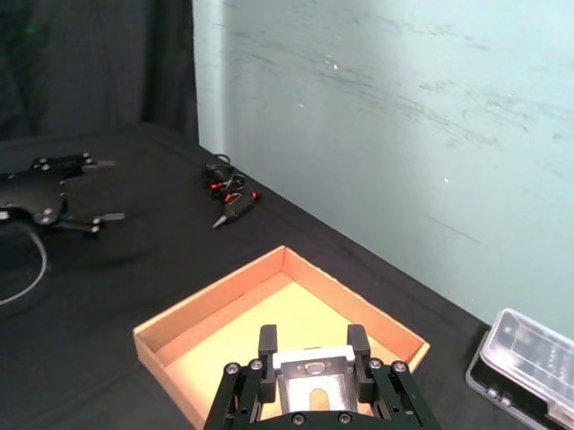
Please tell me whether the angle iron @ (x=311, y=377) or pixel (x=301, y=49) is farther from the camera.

pixel (x=301, y=49)

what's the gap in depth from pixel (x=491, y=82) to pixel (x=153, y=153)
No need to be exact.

12 cm

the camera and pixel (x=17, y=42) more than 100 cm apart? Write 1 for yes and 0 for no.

0

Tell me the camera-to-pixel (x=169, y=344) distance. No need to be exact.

35 cm

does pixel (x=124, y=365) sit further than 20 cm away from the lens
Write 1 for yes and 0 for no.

1

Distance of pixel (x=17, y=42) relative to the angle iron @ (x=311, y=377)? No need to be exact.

86 cm

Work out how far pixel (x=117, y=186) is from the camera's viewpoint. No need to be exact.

58 cm

